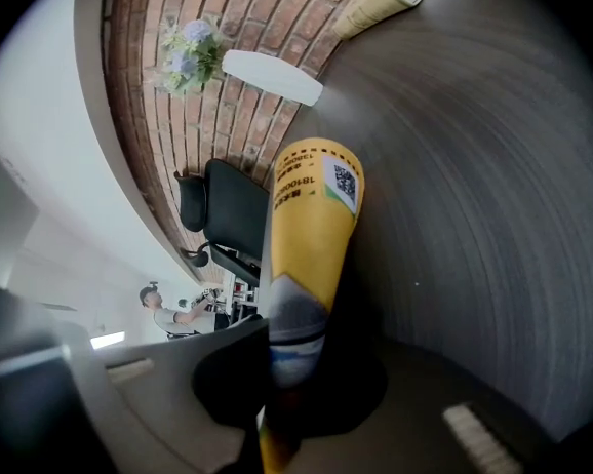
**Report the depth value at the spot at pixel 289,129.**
The depth is 44.2 centimeters.

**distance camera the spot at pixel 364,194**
About 10.9 centimeters.

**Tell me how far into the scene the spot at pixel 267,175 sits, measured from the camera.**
Looks like 64.5 centimeters.

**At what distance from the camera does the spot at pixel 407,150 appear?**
It's about 7.8 centimeters away.

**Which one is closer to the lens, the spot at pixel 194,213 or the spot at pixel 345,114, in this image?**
The nearer one is the spot at pixel 345,114.

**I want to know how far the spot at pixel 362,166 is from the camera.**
I'd estimate 11.6 centimeters.

